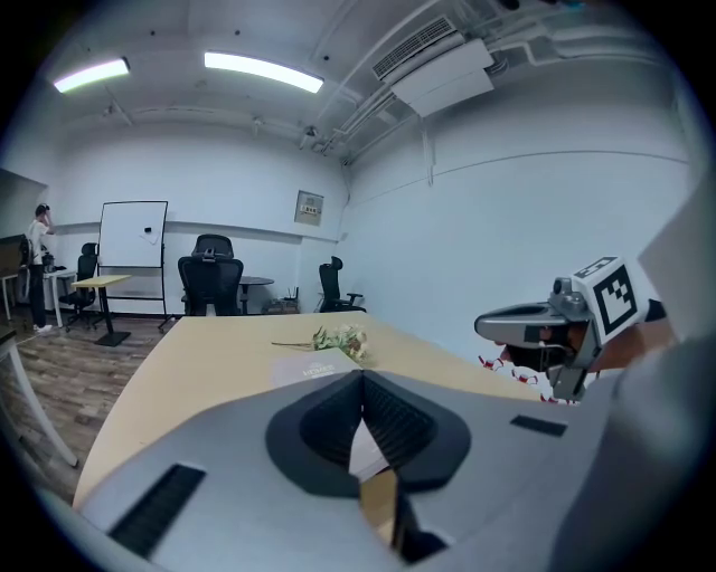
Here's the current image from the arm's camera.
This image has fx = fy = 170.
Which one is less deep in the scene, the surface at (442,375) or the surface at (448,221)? the surface at (442,375)
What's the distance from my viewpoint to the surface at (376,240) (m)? roughly 2.28 m
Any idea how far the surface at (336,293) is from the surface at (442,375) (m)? roughly 1.98 m
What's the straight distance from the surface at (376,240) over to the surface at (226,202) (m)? roughly 2.28 m
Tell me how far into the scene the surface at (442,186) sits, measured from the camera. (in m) roughly 1.46 m
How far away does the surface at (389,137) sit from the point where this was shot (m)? roughly 2.03 m
